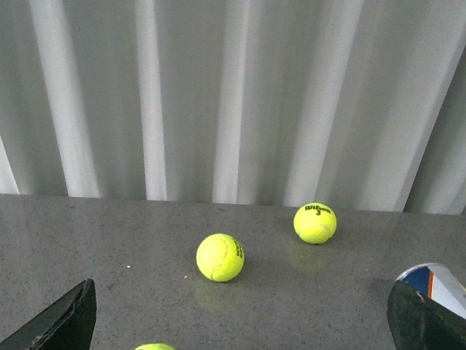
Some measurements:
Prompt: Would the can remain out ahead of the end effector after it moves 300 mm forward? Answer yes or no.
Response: No.

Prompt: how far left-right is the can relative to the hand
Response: About 243 mm to the right, I think.

